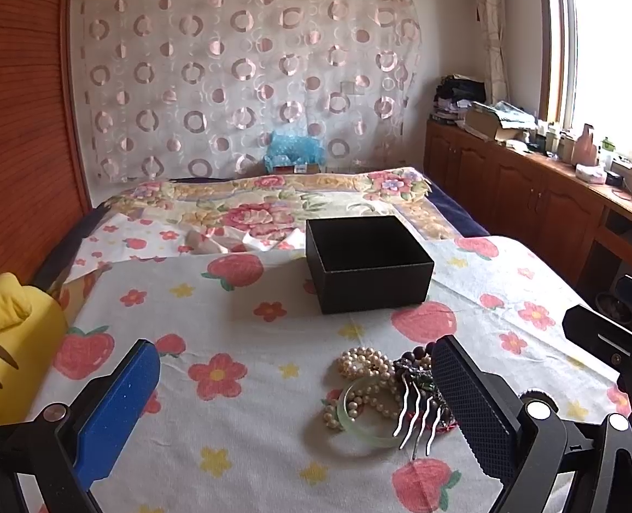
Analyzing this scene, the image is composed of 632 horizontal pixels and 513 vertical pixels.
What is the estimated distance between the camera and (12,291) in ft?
1.312

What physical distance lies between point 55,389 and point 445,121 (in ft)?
7.983

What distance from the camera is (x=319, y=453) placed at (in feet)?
0.745

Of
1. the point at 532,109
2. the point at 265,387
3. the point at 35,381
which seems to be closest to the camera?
the point at 265,387

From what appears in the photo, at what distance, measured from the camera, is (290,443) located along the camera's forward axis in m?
0.234

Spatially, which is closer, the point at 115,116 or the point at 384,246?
the point at 384,246

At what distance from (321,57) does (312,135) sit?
1.769 feet

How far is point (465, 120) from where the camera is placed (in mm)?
1826

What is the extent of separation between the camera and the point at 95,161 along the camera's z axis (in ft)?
6.134

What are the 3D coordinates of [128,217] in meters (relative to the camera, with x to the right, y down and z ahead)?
(-0.680, -0.138, 1.081)

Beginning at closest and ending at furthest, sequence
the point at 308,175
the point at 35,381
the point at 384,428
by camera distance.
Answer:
the point at 384,428 < the point at 35,381 < the point at 308,175

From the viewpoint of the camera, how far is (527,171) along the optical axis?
54.67 inches

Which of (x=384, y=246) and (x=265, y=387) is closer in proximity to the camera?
(x=265, y=387)

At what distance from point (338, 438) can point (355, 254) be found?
274 mm

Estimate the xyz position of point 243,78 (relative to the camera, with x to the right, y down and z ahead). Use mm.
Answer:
(-445, -1114, 1858)

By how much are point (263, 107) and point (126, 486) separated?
7.051 ft

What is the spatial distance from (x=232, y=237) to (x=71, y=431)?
39.34 inches

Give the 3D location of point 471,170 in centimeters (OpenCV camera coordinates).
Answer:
(95.4, -51.6, 185.0)

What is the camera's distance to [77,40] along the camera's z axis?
4.652 feet

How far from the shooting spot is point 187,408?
0.254 m

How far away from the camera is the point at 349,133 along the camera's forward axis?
85.07 inches

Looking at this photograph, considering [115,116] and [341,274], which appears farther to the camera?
[115,116]

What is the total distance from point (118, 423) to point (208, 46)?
2.188 metres
